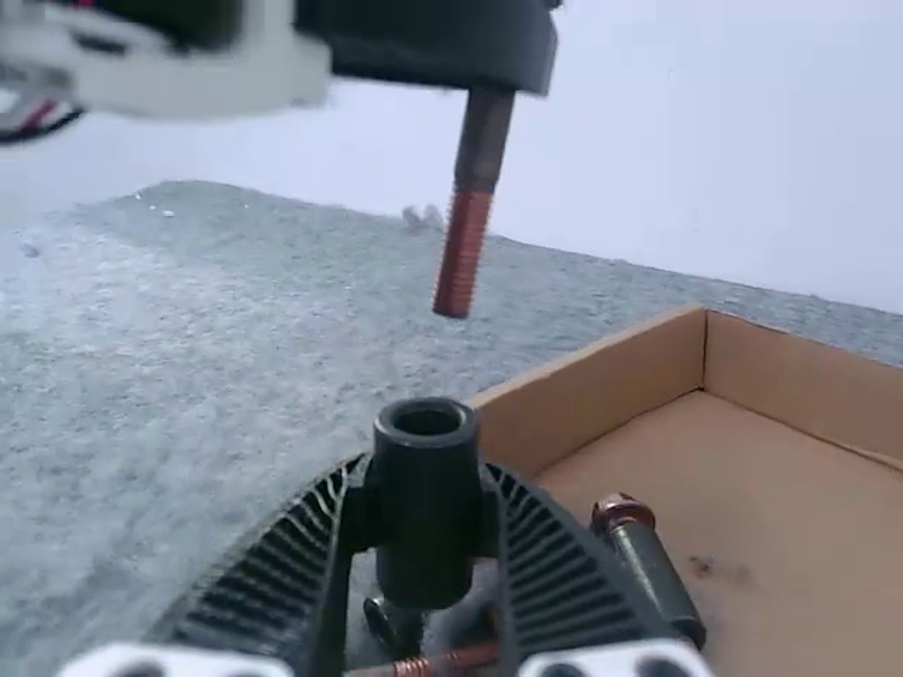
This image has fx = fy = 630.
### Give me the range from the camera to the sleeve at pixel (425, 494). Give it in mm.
110 mm

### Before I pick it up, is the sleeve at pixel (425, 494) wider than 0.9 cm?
yes

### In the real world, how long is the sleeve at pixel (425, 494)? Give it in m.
0.04 m

